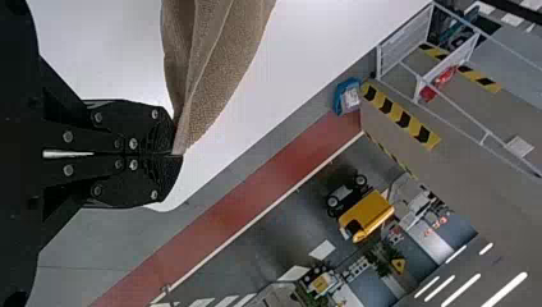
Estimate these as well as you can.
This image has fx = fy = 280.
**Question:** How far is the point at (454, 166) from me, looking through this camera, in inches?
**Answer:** 78.8 in

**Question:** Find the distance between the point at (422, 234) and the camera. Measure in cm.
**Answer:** 1166.5 cm

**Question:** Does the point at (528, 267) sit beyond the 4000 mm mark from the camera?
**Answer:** no

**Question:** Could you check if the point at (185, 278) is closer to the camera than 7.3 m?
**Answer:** yes

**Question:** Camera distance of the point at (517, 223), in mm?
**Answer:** 1844 mm

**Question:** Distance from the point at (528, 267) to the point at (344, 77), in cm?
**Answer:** 203.0 cm

